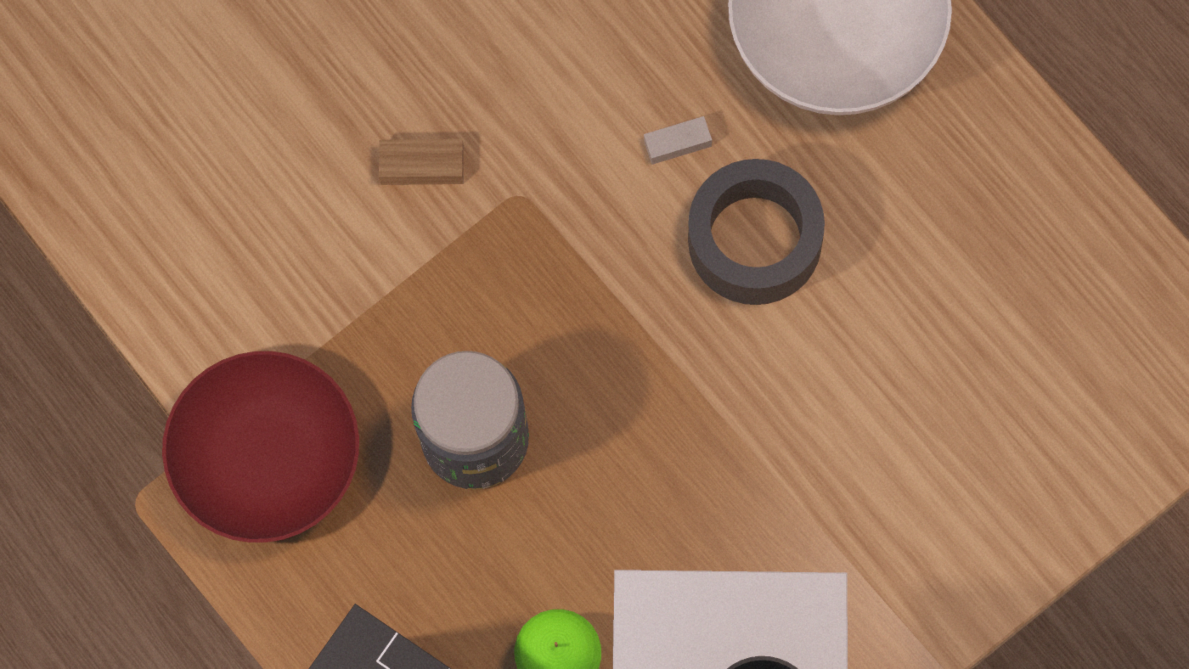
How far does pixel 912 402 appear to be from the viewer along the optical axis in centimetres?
252.6

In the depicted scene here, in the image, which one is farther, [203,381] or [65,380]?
[65,380]

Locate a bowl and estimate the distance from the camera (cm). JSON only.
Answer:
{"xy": [261, 446], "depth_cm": 252.5}

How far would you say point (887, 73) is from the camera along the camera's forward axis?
2.59 metres

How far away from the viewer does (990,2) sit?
11.827 ft

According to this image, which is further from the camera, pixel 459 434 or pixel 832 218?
pixel 832 218

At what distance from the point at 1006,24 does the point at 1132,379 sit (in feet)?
3.75

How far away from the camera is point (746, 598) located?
2263 millimetres

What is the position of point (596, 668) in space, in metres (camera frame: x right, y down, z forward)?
(0.002, 0.265, 2.432)

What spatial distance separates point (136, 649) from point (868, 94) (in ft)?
4.09

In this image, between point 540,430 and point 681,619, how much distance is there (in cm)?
31.7

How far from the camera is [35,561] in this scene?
3.45 m

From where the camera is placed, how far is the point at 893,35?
2.61 meters

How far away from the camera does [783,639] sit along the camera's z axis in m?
2.25

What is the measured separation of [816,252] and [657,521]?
0.26 m

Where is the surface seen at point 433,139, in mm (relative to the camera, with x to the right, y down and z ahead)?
(-135, -164, 2578)

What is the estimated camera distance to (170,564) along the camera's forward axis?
3.44 metres

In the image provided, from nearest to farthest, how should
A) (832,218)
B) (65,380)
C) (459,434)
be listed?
(459,434) → (832,218) → (65,380)
